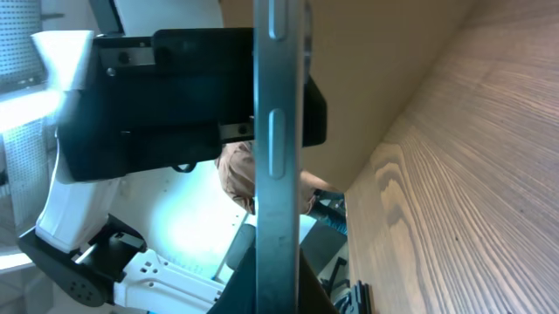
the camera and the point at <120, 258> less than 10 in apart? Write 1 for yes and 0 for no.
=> 0
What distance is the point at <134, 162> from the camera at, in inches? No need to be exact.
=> about 6 in
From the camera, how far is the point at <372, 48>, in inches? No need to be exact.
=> about 26 in
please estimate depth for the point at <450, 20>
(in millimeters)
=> about 624 mm
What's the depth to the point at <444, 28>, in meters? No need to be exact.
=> about 0.63 m
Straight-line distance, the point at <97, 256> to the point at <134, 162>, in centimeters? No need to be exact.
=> about 29 cm
